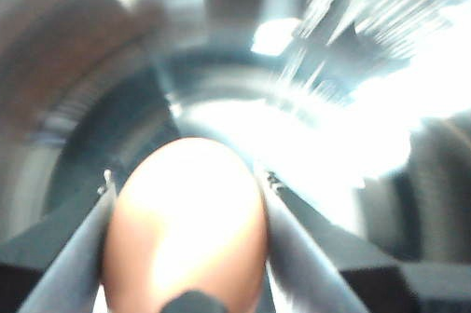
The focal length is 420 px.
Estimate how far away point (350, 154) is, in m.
0.20
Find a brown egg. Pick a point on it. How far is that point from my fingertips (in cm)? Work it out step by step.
Where the fingertips would meet: pixel (186, 183), depth ≈ 13.4 cm
Brown egg: pixel (188, 224), depth ≈ 9.4 cm
Ahead = object depth − fingertip depth = 9.4 − 13.4 = -4.0 cm
Right of the fingertips ≈ 0.1 cm
Down from the fingertips ≈ 0.2 cm
Straight-line distance = √(ahead² + right² + down²) = √((-4.0)² + 0.1² + 0.2²) = 4.0 cm
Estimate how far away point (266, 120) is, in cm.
21.0
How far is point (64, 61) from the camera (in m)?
0.18
